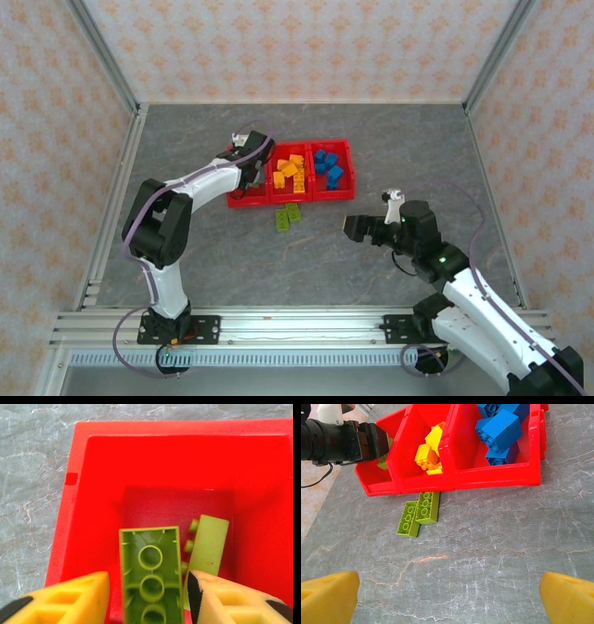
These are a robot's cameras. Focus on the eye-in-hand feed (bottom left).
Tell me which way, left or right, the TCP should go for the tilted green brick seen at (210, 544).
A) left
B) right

B

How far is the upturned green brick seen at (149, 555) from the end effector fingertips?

14 mm

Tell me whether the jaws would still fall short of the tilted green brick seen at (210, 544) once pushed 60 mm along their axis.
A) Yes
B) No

B

